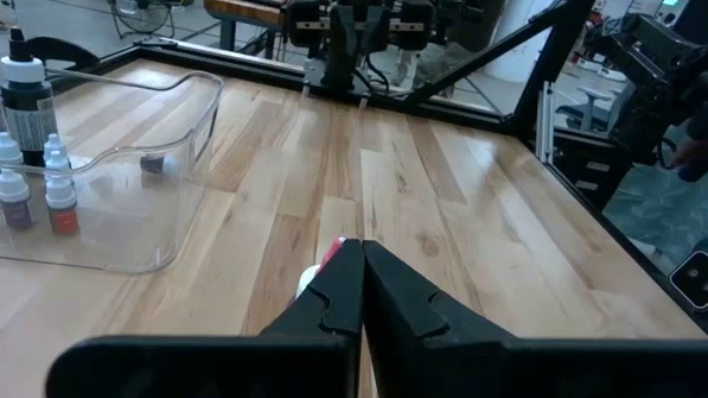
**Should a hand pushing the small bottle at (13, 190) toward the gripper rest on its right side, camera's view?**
no

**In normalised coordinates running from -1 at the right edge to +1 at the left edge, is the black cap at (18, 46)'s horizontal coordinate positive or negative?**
positive

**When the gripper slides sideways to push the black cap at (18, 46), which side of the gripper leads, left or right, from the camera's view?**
left

